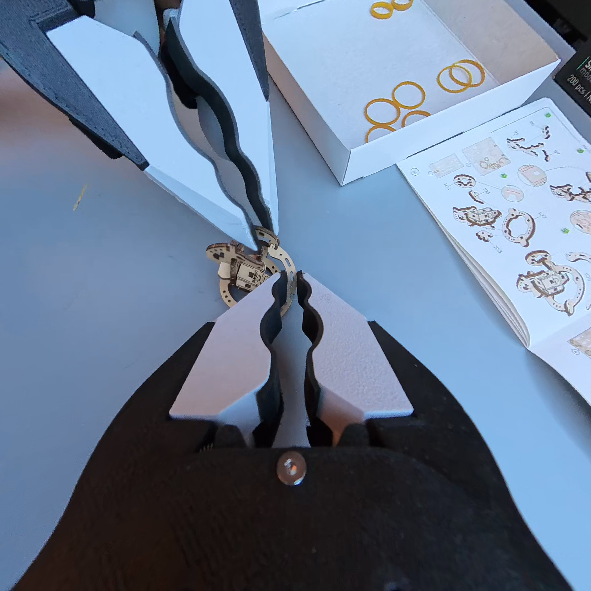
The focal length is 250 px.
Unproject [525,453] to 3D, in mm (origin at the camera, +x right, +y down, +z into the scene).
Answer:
(132, 91, 142)

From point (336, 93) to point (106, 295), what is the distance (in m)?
0.235

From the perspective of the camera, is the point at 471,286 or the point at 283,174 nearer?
the point at 471,286

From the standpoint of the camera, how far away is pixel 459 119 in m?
0.177

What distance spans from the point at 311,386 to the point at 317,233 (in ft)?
0.412

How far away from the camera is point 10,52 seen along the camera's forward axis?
0.073m

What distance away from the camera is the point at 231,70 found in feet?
0.340

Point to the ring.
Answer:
(289, 271)

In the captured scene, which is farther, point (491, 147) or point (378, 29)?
point (378, 29)

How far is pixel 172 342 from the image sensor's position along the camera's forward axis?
0.157 m

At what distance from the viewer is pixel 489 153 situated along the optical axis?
19.0 centimetres

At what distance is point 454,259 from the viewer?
17.1 cm

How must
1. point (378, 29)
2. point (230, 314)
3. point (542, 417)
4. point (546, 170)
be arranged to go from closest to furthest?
point (230, 314) < point (542, 417) < point (546, 170) < point (378, 29)

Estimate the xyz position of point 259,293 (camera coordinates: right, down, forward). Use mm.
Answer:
(-16, -1, 112)

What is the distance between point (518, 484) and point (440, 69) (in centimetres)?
30.7

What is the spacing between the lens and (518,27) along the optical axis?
0.603ft

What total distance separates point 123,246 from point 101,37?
11.9cm

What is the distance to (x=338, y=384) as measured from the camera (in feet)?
0.235
